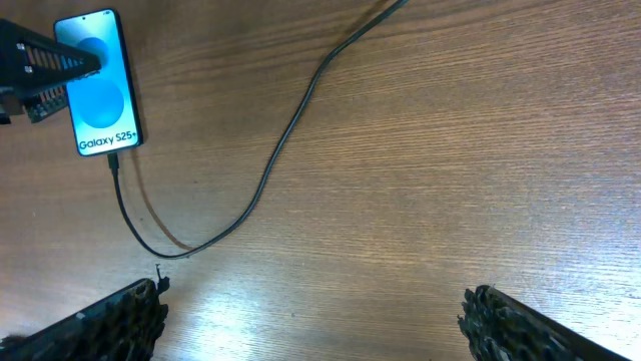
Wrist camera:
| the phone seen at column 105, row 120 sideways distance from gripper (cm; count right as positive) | -24.9 |
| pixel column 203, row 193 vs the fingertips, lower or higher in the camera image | higher |
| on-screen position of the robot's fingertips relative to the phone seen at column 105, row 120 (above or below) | below |
